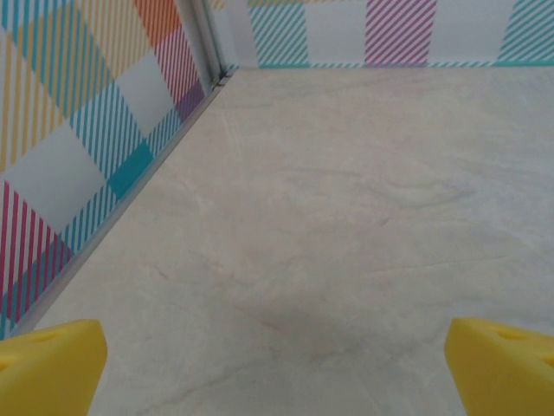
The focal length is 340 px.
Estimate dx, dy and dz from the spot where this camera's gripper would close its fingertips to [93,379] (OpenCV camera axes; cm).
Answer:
(-4.8, 1.0, -0.4)

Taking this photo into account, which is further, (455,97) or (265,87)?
(265,87)

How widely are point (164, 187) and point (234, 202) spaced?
88mm

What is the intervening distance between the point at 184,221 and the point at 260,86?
0.262 meters

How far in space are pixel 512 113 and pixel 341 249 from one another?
0.257m

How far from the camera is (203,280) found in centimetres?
27.8

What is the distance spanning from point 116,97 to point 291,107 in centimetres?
21.7

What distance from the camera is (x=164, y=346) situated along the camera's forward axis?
244mm

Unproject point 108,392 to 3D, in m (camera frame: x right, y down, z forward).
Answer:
(-0.111, 0.124, 0.228)

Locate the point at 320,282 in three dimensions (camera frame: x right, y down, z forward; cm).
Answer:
(3.7, 5.6, 25.9)

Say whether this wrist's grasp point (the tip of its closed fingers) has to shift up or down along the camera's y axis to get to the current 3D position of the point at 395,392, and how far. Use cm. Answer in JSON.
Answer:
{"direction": "down", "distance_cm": 7.4}

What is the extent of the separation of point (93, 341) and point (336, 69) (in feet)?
1.606

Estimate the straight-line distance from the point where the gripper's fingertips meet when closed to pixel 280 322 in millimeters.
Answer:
157

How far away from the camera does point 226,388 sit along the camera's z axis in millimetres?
218

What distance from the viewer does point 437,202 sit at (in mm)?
294

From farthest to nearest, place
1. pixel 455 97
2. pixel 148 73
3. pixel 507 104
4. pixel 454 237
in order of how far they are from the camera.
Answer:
pixel 148 73, pixel 455 97, pixel 507 104, pixel 454 237

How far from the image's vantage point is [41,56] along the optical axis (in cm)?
32.0

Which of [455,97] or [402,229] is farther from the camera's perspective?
[455,97]

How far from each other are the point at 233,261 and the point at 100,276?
4.70 inches

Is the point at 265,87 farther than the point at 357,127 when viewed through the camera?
Yes

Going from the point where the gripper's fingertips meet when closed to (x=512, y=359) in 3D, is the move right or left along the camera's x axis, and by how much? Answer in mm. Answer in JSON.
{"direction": "right", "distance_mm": 49}

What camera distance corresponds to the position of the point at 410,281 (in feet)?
0.812

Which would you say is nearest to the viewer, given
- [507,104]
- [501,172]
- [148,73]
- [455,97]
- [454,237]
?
[454,237]

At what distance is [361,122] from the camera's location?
1.292 ft

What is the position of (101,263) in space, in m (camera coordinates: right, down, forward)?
(-0.155, 0.050, 0.307)

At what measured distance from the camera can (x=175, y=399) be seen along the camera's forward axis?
0.218m

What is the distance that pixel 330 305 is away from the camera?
245 millimetres
